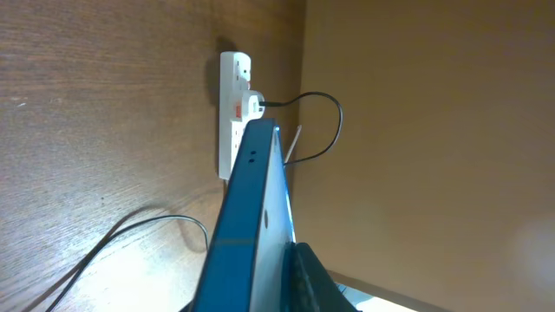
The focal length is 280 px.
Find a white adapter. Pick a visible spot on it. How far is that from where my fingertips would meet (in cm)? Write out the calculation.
Where the fingertips would meet: at (275, 256), depth ≈ 9.5 cm
White adapter: at (241, 109), depth ≈ 41.5 cm
Ahead = object depth - fingertip depth = 41.5 - 9.5 = 32.0 cm
Right of the fingertips ≈ -5.3 cm
Down from the fingertips ≈ -10.3 cm
Straight-line distance = √(ahead² + right² + down²) = √(32.0² + (-5.3)² + (-10.3)²) = 34.0 cm
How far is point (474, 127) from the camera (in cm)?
64.6
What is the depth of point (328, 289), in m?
0.063
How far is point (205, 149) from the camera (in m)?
0.430
